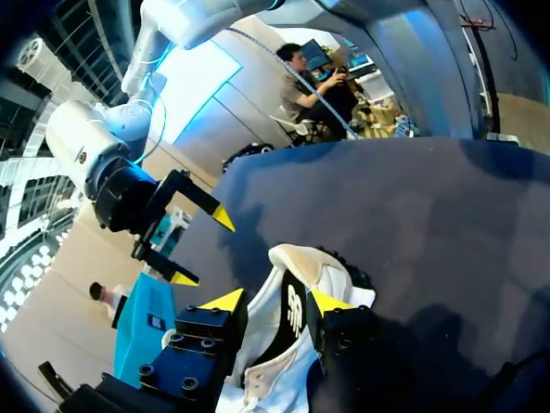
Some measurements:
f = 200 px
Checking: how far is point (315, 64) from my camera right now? 182.4 centimetres.
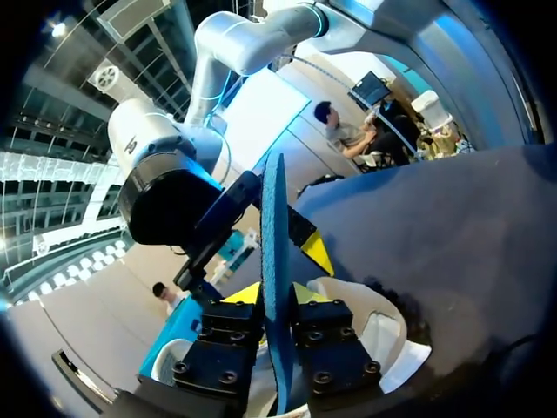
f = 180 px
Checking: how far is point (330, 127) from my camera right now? 174.2 centimetres.
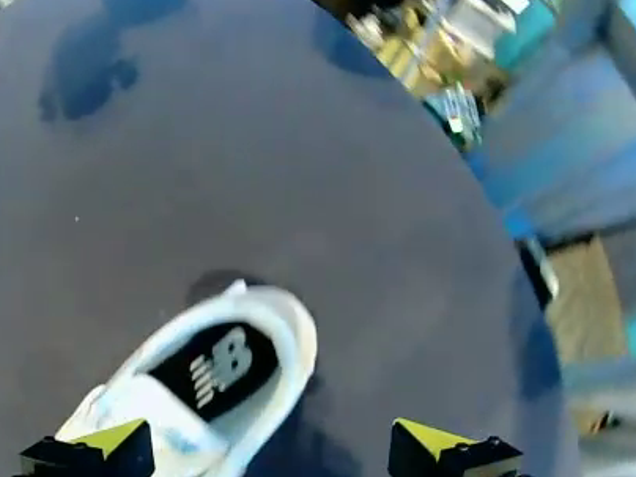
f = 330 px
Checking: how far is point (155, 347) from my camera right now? 16.6 centimetres.
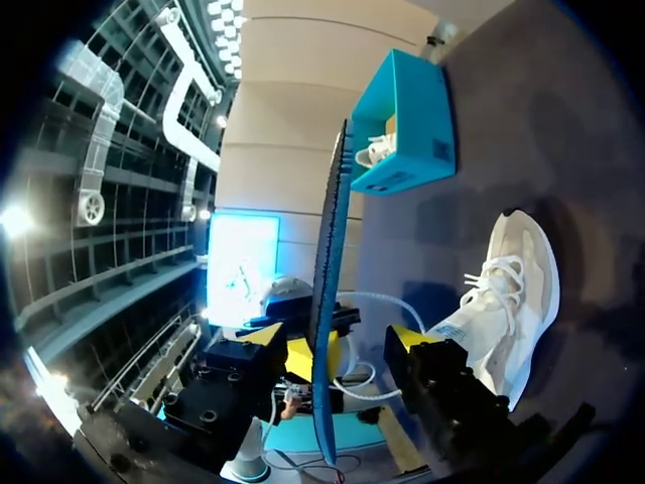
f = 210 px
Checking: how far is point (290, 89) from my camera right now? 175.2 centimetres.
